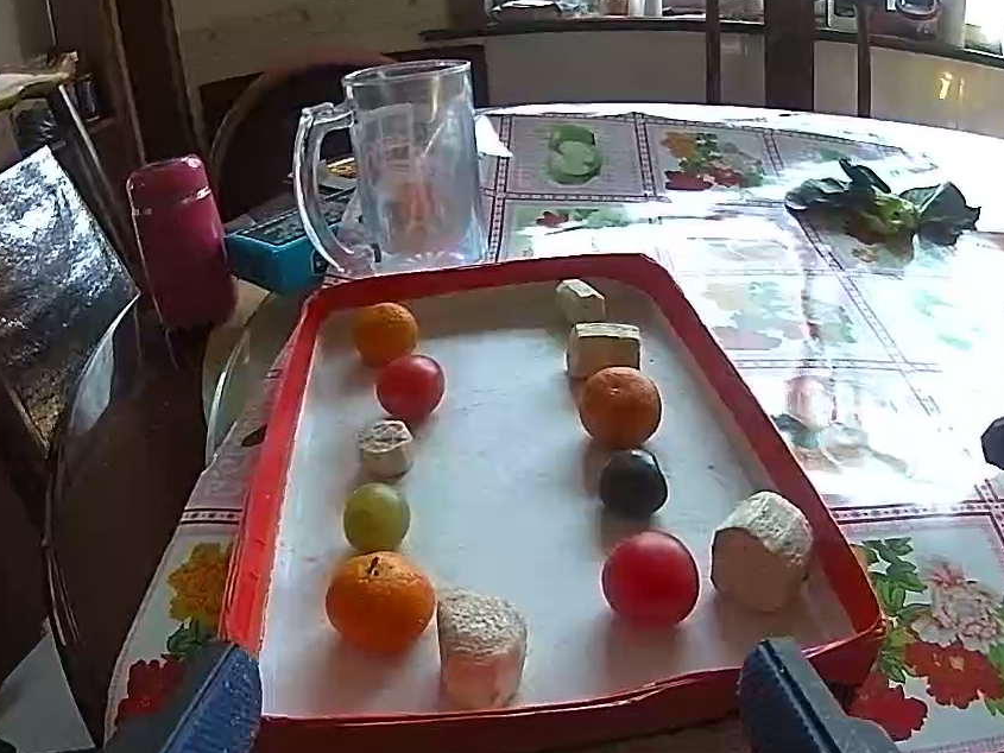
Operator: What would you say the width of the orange at x=379, y=602 is, in centimetres? Number only.
Robot: 3.5
Operator: Depth-wise, which is further back, the orange at x=379, y=602 or the green fruit at x=379, y=511?
Robot: green fruit
Operator: width of the red tomato at x=650, y=575, in centimetres? Number only.
Robot: 3.2
Operator: From the camera, how far is the red tomato at x=650, y=575, in centimetres? Number only.
Robot: 22.7
